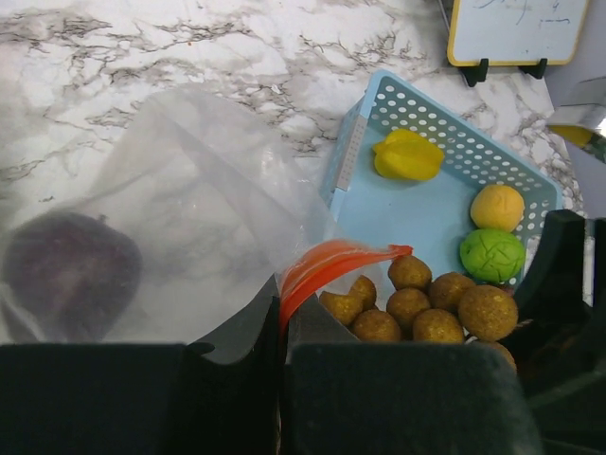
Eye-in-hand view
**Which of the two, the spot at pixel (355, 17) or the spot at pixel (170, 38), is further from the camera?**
spot at pixel (355, 17)

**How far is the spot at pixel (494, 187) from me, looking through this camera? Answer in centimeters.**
46.4

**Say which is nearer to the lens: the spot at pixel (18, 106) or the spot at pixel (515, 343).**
spot at pixel (515, 343)

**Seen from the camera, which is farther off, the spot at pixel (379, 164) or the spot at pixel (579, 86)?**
spot at pixel (379, 164)

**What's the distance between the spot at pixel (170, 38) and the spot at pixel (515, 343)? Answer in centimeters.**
39.8

